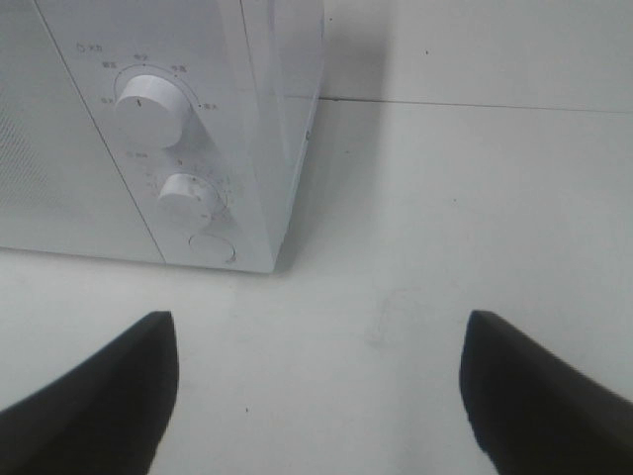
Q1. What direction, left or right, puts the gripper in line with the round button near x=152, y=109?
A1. left

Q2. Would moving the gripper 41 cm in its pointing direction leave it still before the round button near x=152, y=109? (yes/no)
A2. no

